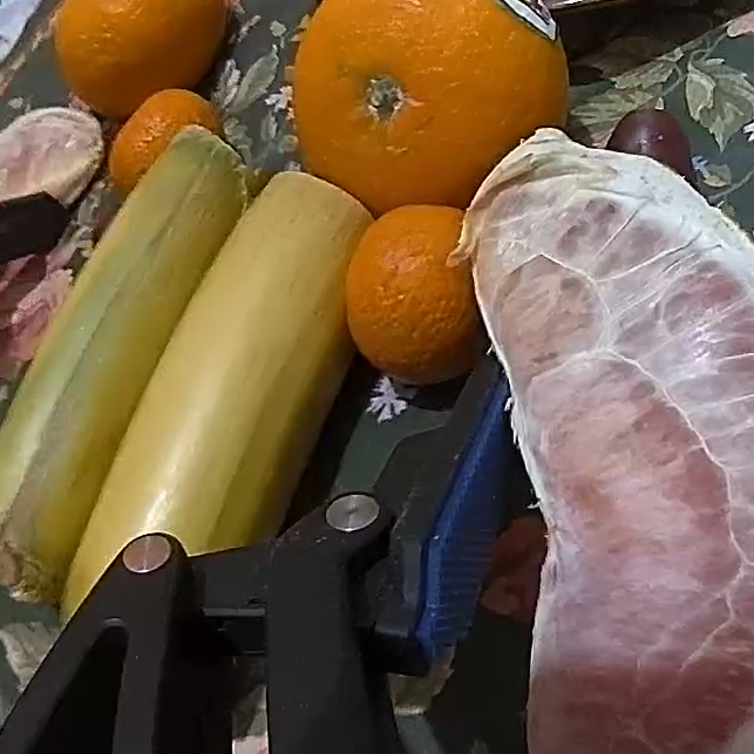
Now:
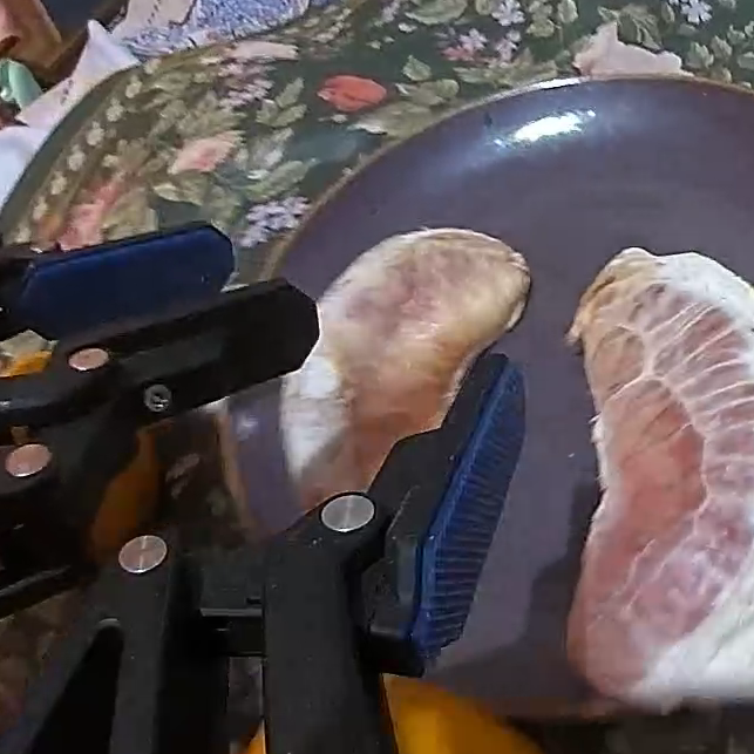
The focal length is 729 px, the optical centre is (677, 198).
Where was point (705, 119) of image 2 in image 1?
out of view
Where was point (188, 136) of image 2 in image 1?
out of view
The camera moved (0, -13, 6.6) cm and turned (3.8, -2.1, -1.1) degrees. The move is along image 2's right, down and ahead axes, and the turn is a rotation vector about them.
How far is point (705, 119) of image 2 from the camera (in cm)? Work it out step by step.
Match in image 1: out of view, so can't triangulate
Depth ≈ 22.9 cm
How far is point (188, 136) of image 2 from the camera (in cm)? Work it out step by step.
Match in image 1: out of view, so can't triangulate
Depth ≈ 26.2 cm
